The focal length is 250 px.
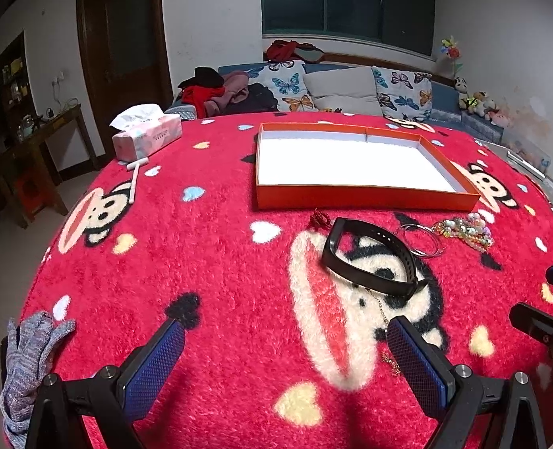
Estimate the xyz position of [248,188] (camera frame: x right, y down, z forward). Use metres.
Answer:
(-0.034, -0.043, 0.293)

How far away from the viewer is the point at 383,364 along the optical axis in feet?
0.44

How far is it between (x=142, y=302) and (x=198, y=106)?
137.5 centimetres

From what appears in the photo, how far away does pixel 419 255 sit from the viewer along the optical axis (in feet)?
0.67

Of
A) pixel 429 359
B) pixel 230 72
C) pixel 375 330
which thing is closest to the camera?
pixel 429 359

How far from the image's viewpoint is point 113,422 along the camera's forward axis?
0.04 metres

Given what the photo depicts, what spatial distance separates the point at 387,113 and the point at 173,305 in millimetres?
1999

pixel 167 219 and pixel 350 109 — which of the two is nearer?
pixel 167 219

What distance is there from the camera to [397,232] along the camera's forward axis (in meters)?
0.23

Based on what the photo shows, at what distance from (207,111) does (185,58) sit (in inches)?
33.44

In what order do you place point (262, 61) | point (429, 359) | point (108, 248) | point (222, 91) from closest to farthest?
point (429, 359)
point (108, 248)
point (222, 91)
point (262, 61)

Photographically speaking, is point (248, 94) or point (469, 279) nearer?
point (469, 279)

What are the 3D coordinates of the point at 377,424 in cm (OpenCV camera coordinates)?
(6.2, 12.3, 10.4)

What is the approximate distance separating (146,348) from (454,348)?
0.20 meters

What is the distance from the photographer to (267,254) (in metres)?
0.21

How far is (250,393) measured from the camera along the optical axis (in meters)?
0.13

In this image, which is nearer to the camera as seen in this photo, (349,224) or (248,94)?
(349,224)

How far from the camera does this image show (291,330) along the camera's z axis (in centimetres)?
15.9

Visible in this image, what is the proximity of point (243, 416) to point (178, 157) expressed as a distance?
0.38m

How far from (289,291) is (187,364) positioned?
95 millimetres

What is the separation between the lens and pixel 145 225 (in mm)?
253

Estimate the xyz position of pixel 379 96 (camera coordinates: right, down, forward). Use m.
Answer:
(0.804, -1.048, 1.645)

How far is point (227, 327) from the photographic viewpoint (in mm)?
162
